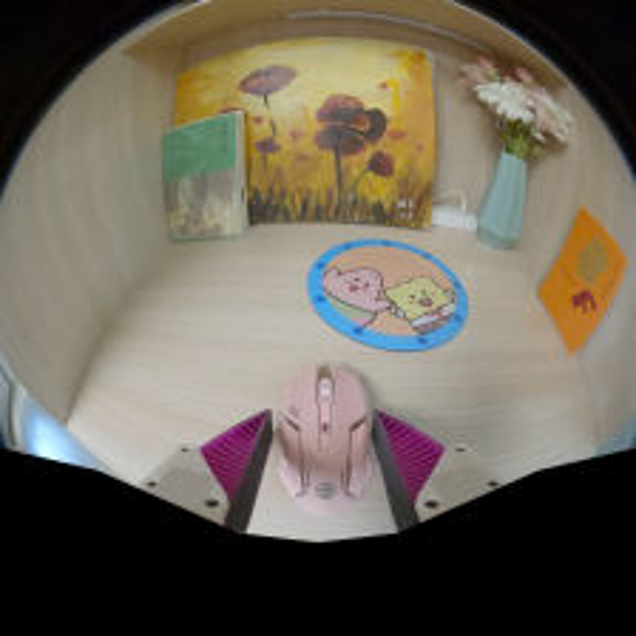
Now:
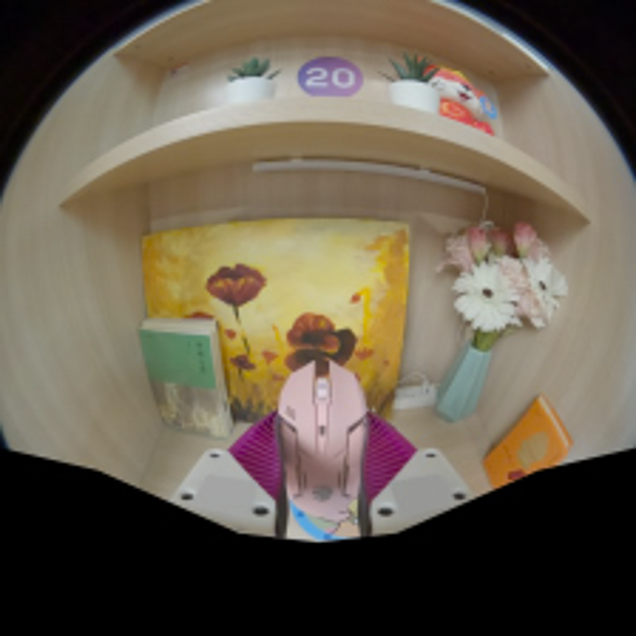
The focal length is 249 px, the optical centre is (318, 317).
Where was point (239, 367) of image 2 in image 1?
[264, 151]
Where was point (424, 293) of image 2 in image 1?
[452, 111]
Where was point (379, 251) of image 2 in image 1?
[401, 58]
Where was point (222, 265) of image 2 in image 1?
[256, 68]
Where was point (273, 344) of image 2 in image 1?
[302, 123]
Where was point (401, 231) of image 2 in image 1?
[420, 52]
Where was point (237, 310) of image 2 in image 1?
[266, 98]
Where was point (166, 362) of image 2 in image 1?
[185, 155]
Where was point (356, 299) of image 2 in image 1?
[384, 86]
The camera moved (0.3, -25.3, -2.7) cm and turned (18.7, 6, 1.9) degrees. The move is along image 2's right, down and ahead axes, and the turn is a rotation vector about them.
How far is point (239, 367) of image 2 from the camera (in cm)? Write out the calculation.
Same point in image 1: (264, 151)
Lens distortion: too large to triangulate
Estimated depth ≈ 44.7 cm
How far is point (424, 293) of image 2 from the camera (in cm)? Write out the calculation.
Same point in image 1: (452, 111)
Lens distortion: too large to triangulate
Estimated depth ≈ 47.3 cm
